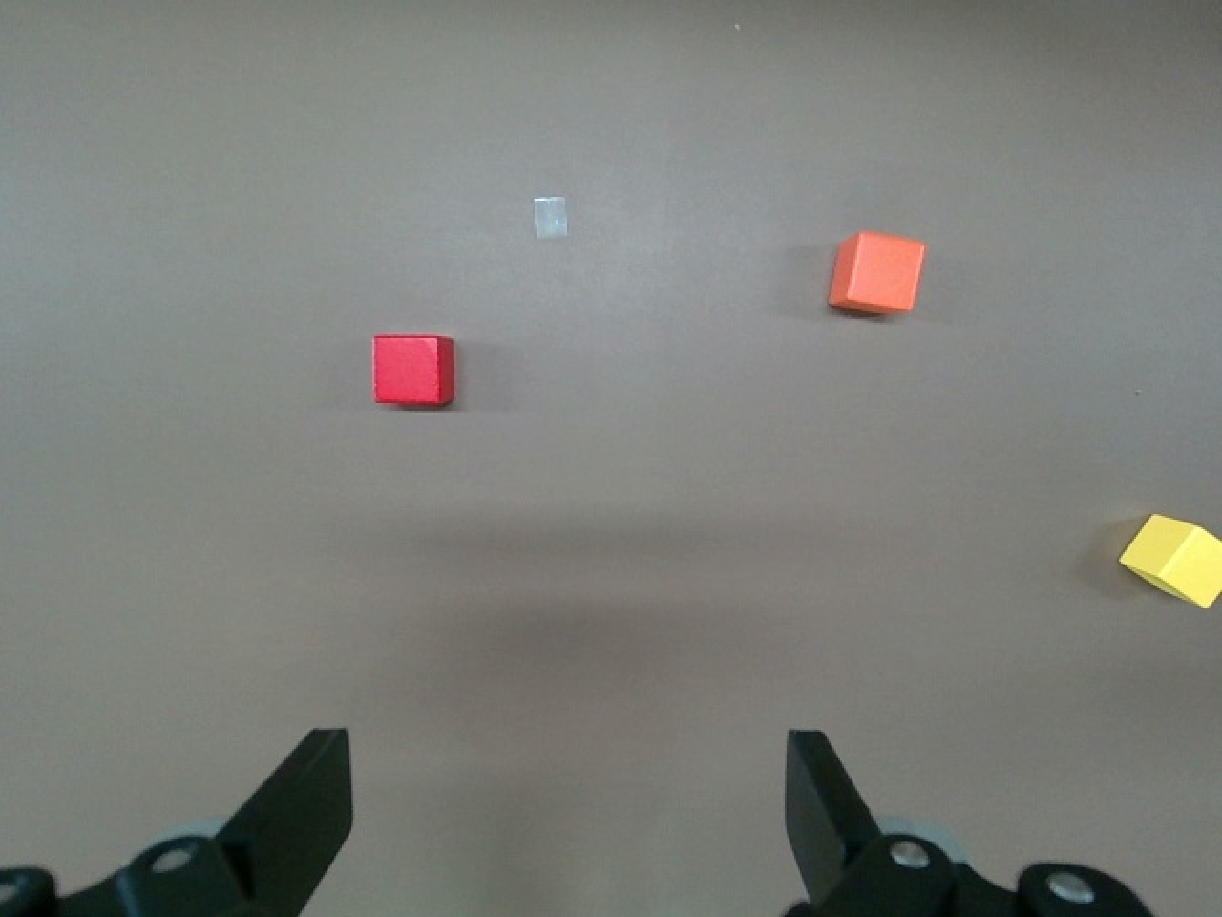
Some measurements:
### To give the orange cube at 875,277 more sideways clearance from the red block at 413,363, which way should the orange cube at 875,277 be slid in the image, left or right?
right

### If you covered the right half of this photo with your hand, would most of the orange cube at 875,277 still be visible?
no

